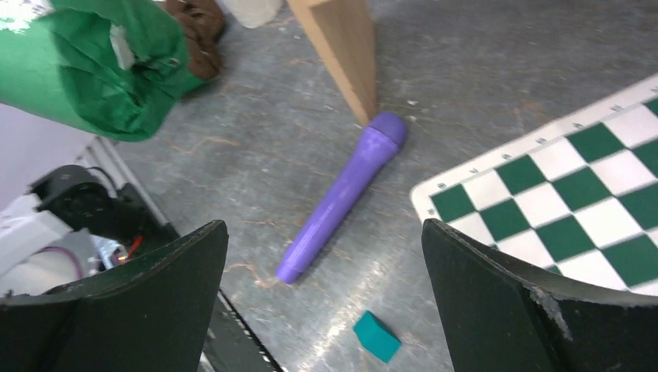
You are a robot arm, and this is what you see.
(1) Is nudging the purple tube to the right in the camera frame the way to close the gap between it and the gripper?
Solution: No.
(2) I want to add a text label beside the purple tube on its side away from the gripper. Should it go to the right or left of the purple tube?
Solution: Right.
